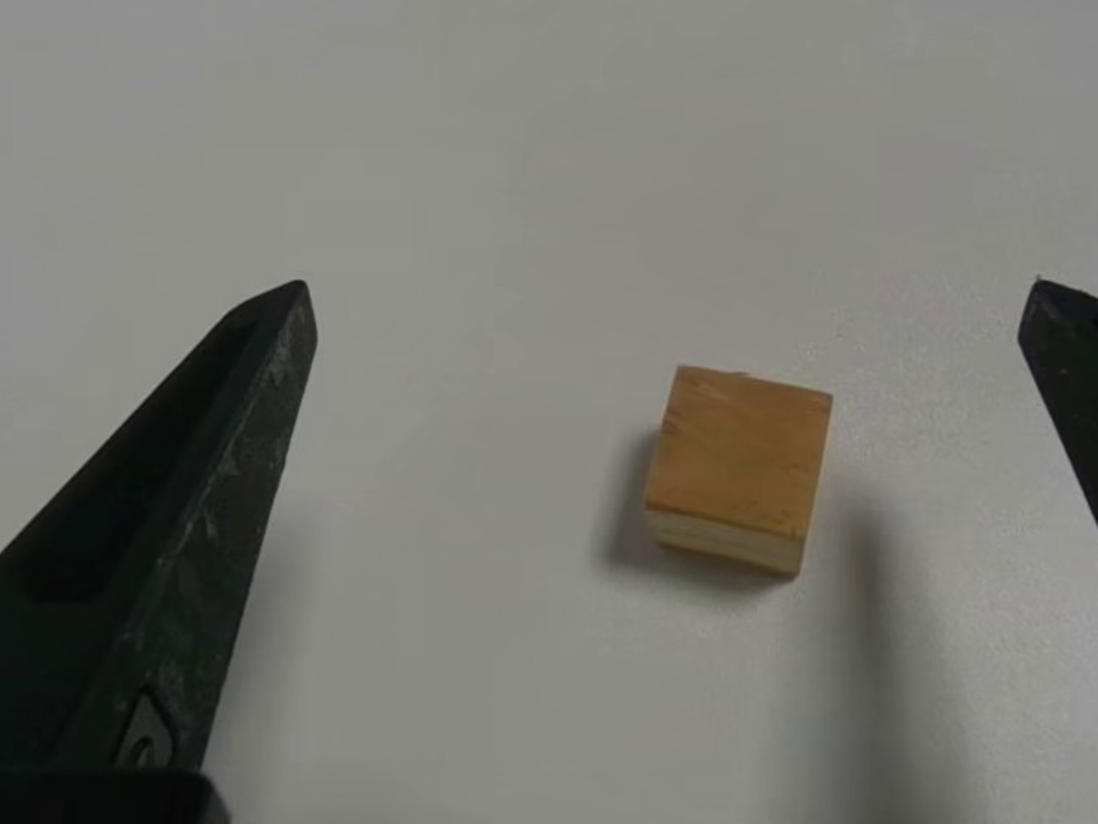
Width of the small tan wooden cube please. 1.0 inches.
